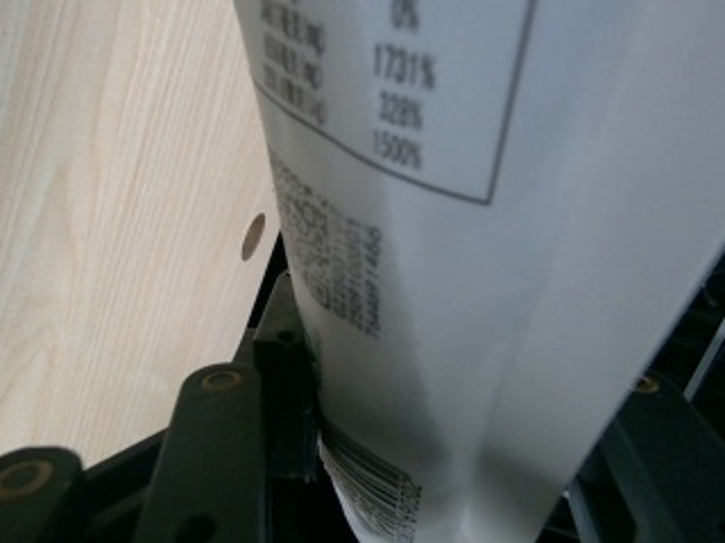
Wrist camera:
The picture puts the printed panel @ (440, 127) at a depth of 4.6 cm.
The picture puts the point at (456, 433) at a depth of 6.9 cm.
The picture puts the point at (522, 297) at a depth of 5.4 cm.
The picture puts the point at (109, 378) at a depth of 29.9 cm.
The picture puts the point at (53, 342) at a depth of 23.1 cm.
